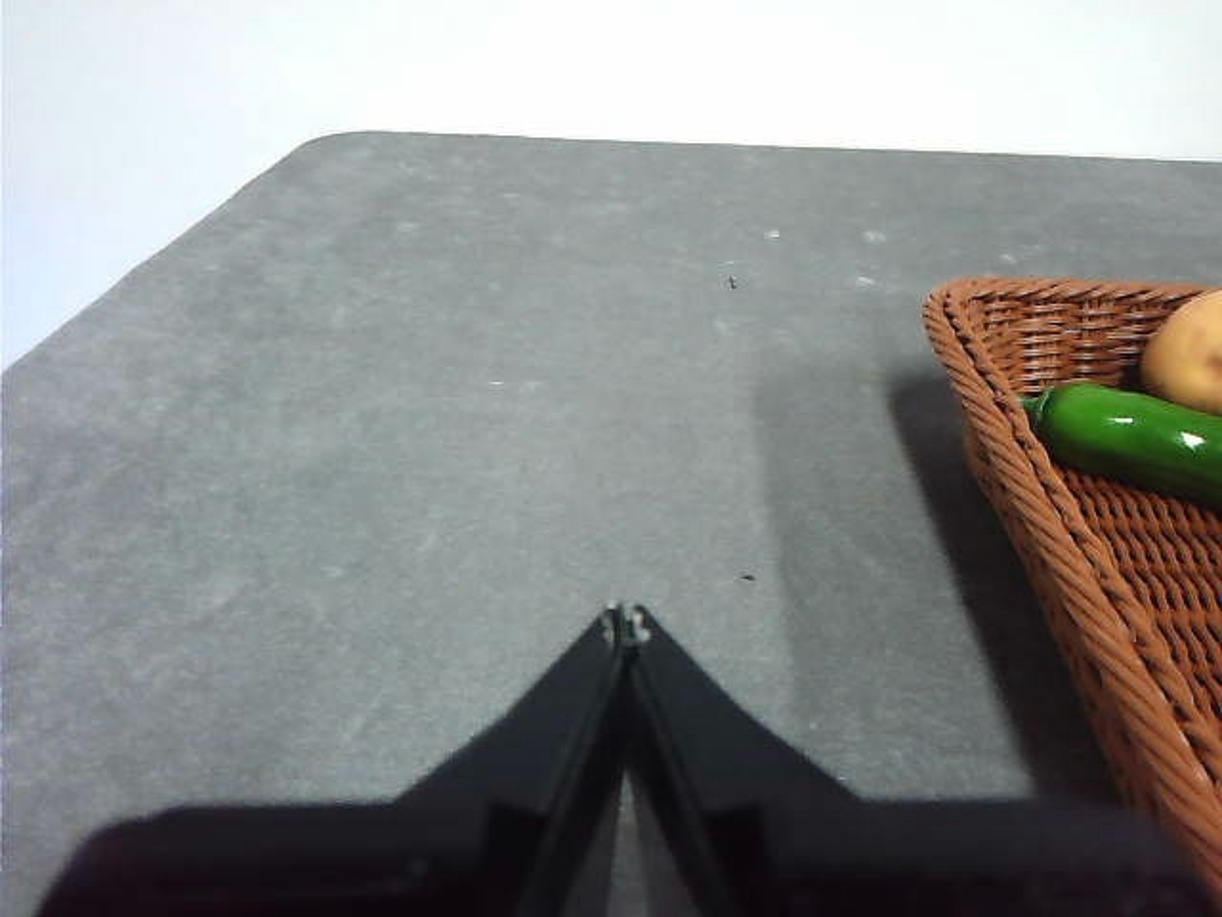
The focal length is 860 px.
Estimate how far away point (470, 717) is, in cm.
25.3
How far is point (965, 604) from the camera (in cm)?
29.4
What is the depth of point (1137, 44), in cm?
66.6
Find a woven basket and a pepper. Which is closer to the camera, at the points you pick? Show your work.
Woven basket: pixel (1041, 339), depth ≈ 35.9 cm
Pepper: pixel (1142, 440), depth ≈ 30.9 cm
Depths: 30.9 < 35.9
Answer: pepper
